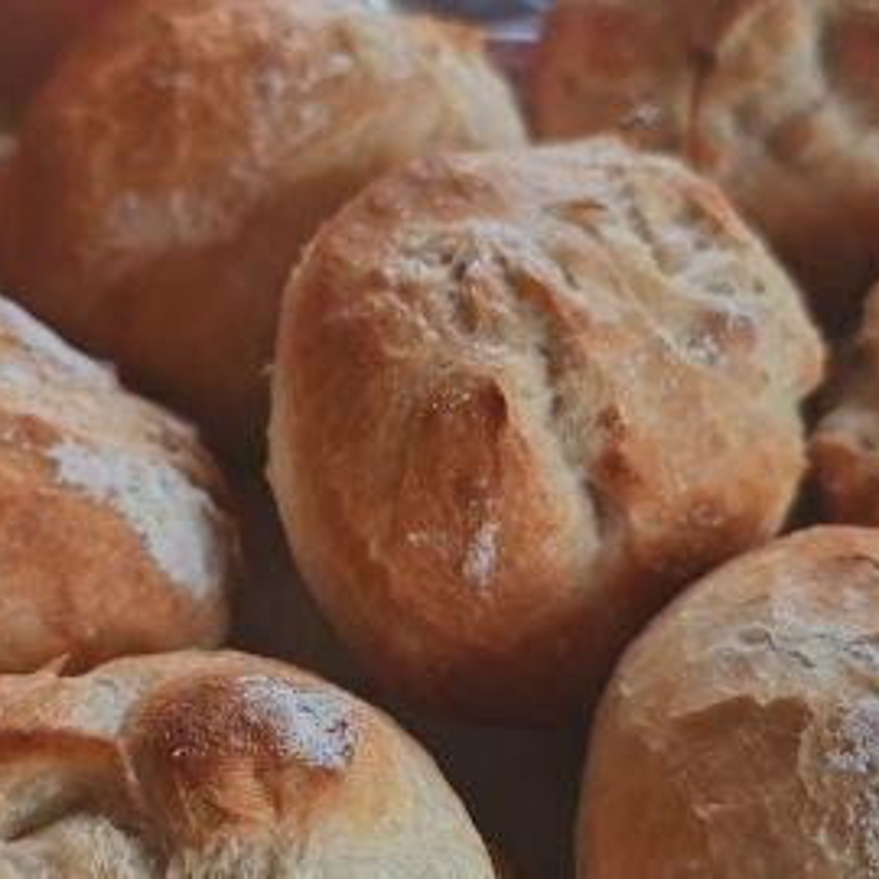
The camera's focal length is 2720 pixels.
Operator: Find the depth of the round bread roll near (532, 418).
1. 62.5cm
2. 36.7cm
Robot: 2. 36.7cm
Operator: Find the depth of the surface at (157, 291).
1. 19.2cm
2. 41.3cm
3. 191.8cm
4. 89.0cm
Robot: 2. 41.3cm
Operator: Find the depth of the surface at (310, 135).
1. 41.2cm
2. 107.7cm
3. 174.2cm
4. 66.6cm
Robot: 1. 41.2cm
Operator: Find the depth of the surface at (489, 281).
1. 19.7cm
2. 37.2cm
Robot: 2. 37.2cm
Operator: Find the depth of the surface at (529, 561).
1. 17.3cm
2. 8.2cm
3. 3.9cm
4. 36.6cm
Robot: 4. 36.6cm
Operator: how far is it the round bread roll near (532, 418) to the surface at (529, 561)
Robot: 1.9cm.
